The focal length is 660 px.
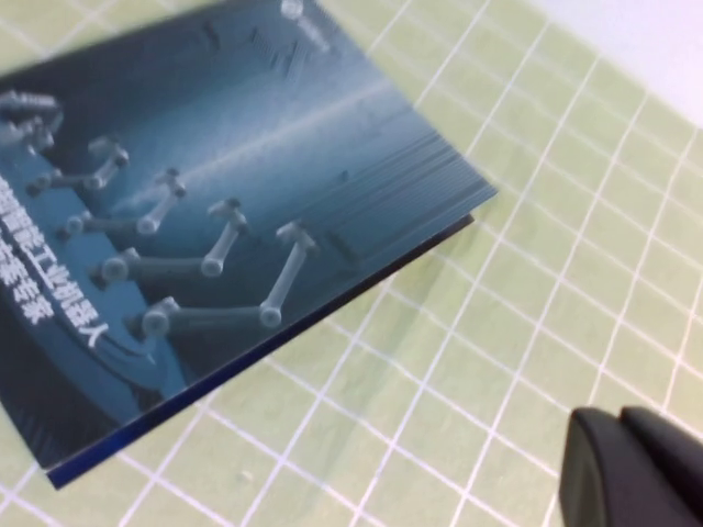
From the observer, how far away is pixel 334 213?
402 mm

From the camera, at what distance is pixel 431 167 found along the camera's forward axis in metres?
0.441

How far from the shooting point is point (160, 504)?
0.317 m

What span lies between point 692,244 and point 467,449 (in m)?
0.251

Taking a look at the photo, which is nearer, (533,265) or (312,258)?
(312,258)

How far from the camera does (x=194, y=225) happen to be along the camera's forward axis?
0.371 m

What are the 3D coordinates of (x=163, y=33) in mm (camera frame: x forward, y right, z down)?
(412, -114, -151)

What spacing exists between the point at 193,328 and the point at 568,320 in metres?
0.238

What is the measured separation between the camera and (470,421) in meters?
0.383

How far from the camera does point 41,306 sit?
0.330m

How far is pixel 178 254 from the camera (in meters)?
0.362

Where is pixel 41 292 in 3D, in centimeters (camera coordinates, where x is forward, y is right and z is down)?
(33.2, -15.2, 0.7)

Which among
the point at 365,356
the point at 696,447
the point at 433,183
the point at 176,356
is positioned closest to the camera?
the point at 696,447

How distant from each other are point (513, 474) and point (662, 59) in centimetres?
34.3

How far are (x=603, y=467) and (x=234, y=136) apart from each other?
34.2 centimetres

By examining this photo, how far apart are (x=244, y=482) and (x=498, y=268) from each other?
0.208 meters

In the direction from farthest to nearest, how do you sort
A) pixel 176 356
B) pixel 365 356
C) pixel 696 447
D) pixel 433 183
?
pixel 433 183 > pixel 365 356 > pixel 176 356 > pixel 696 447

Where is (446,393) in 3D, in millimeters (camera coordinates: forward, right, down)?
(385, 56, 67)

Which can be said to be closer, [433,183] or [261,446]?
[261,446]

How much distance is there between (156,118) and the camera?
38.8 centimetres

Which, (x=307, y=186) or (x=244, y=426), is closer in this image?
(x=244, y=426)

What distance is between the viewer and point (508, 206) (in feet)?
1.484

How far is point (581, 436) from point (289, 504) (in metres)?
0.252
